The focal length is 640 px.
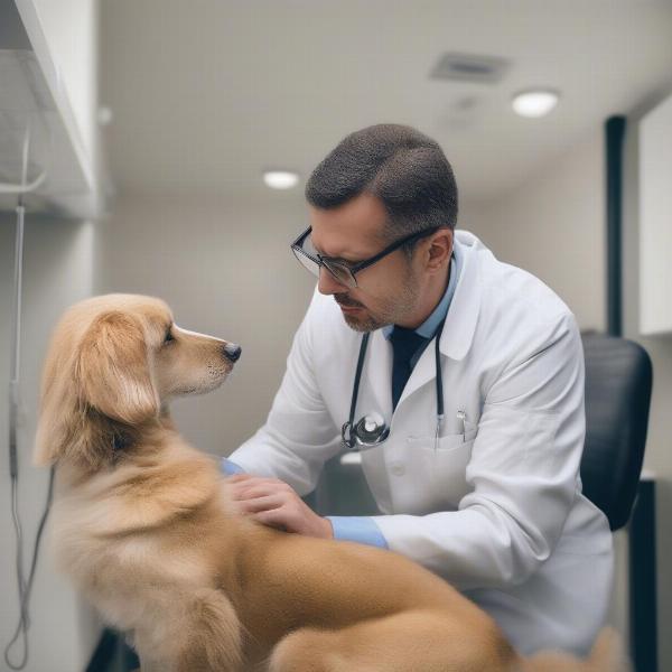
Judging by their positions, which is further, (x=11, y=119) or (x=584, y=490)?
(x=584, y=490)

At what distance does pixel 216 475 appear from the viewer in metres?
0.83

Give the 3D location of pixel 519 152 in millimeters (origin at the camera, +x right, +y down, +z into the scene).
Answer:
(326, -326, 1146)

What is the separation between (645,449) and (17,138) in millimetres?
1038

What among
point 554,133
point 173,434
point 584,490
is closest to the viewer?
point 173,434

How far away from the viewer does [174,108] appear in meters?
1.08

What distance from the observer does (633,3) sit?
1260mm

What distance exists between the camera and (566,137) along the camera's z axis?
3.96 ft

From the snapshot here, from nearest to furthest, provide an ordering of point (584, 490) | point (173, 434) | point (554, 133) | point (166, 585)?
point (166, 585)
point (173, 434)
point (584, 490)
point (554, 133)

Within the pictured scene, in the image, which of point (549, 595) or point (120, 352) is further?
point (549, 595)

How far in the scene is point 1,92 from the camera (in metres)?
0.75

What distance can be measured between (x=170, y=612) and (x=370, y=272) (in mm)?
478

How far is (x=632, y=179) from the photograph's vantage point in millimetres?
1251

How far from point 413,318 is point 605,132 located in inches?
24.4

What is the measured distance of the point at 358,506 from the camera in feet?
3.33

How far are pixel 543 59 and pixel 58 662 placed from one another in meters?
1.32

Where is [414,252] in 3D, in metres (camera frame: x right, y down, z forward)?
(0.11, -0.11, 0.88)

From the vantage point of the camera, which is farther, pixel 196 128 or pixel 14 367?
pixel 196 128

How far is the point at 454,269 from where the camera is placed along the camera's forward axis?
0.96 m

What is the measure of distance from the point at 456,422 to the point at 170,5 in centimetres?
84

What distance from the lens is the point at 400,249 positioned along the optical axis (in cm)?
87

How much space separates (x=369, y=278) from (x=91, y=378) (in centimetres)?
38

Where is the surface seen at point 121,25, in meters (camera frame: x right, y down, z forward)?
(-0.35, -0.51, 1.05)
